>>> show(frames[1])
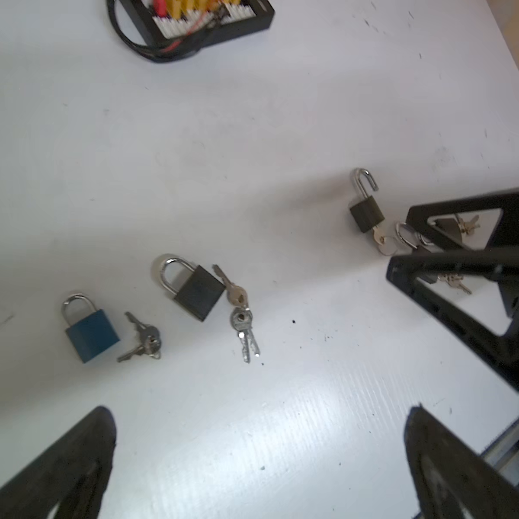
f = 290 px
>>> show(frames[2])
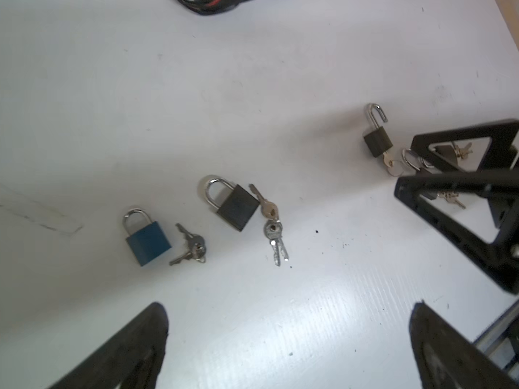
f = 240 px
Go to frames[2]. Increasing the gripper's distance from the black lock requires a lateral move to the left.
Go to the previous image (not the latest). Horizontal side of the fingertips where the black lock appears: right
